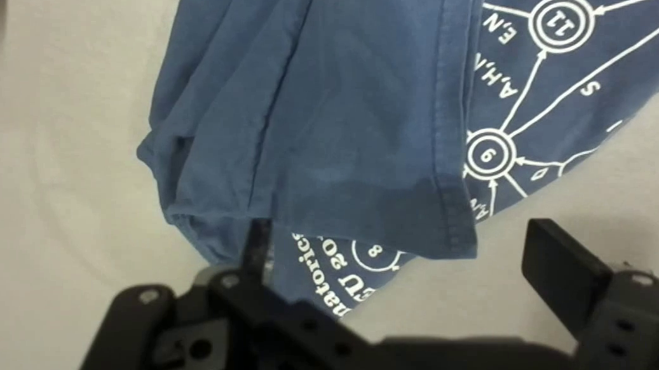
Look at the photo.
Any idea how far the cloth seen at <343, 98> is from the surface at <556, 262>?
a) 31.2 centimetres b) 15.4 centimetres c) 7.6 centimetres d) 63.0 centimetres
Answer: b) 15.4 centimetres
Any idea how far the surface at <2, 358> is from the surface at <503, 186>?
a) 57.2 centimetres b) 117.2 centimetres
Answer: a) 57.2 centimetres
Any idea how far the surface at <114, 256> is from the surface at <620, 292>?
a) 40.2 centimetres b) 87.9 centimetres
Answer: a) 40.2 centimetres
